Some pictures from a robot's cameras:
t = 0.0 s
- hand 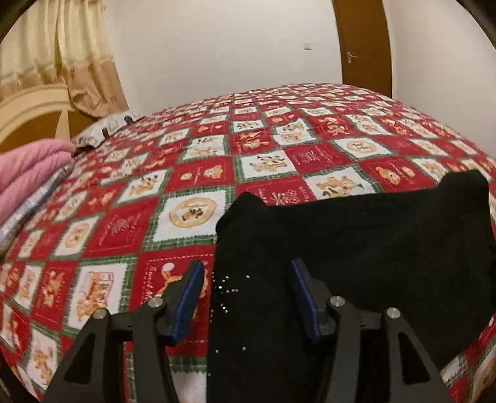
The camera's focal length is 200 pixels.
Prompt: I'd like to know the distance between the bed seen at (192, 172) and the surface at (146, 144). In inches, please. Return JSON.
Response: {"answer_in": 12.4}

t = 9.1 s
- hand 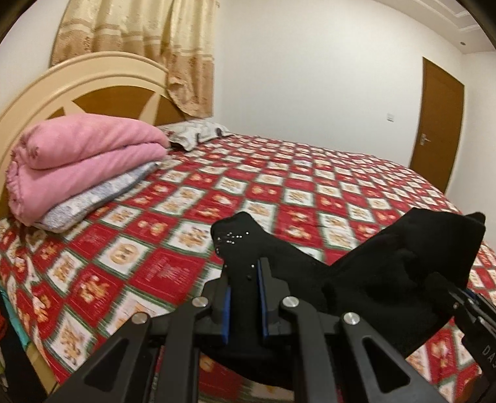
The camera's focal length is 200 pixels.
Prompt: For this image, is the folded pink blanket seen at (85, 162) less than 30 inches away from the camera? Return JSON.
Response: {"answer": true}

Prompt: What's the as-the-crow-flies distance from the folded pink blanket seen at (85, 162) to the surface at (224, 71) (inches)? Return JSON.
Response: {"answer_in": 83.0}

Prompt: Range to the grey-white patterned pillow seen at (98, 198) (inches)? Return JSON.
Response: {"answer_in": 15.4}

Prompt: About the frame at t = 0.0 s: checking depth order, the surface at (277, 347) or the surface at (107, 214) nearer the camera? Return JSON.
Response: {"answer": "surface at (277, 347)"}

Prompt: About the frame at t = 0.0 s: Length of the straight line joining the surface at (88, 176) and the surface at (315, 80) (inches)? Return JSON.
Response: {"answer_in": 95.9}

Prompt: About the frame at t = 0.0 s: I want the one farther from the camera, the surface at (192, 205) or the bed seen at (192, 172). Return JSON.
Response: {"answer": "bed seen at (192, 172)"}

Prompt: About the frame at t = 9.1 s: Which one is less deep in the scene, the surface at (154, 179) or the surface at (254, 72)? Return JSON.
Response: {"answer": "surface at (154, 179)"}

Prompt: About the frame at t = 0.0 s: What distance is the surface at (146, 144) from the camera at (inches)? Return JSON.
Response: {"answer_in": 19.6}

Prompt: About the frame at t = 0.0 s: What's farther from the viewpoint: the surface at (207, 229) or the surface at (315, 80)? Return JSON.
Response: {"answer": "surface at (315, 80)"}

